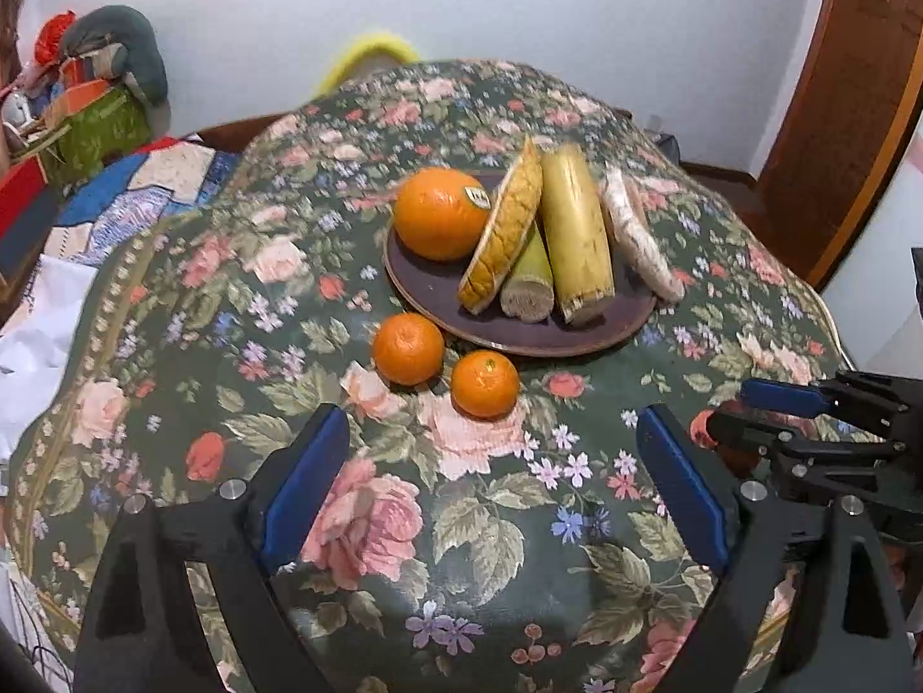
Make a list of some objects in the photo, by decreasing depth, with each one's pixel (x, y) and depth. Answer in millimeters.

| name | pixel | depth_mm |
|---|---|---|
| yellow chair | [353, 63] | 1173 |
| dark purple plate | [429, 287] | 245 |
| sugarcane piece | [634, 239] | 235 |
| large orange fruit | [440, 214] | 231 |
| sugarcane piece | [526, 294] | 227 |
| sugarcane piece | [577, 244] | 221 |
| sugarcane piece | [515, 206] | 210 |
| large orange fruit | [407, 349] | 185 |
| large orange fruit | [485, 384] | 180 |

